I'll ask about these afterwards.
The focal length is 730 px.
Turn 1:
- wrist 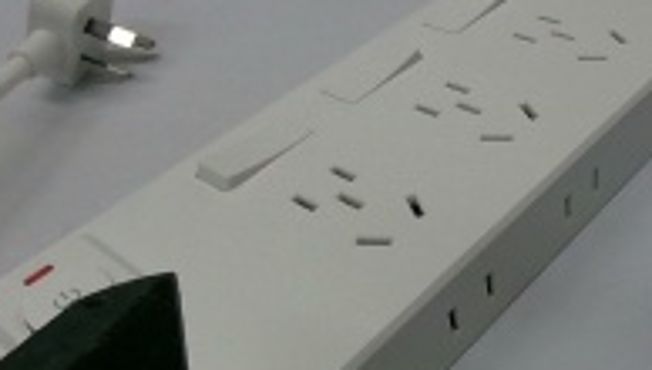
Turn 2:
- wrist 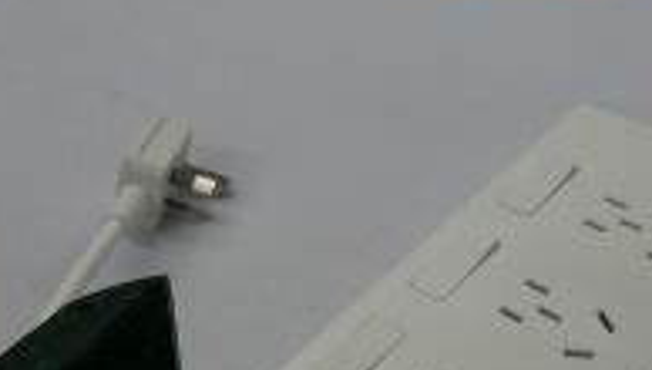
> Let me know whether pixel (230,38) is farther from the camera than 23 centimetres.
yep
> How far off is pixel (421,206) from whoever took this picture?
28.1 centimetres
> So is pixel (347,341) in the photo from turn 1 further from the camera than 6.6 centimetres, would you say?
yep
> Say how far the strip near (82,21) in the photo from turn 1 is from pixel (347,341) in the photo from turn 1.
18.9 centimetres
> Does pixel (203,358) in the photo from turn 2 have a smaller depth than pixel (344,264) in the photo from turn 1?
nope
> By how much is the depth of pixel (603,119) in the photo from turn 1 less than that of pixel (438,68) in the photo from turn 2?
17.7 centimetres
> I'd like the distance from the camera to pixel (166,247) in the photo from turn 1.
17.2 centimetres
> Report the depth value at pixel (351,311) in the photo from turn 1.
14.5 centimetres
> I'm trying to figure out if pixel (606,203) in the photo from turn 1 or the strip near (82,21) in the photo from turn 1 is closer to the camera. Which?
pixel (606,203) in the photo from turn 1
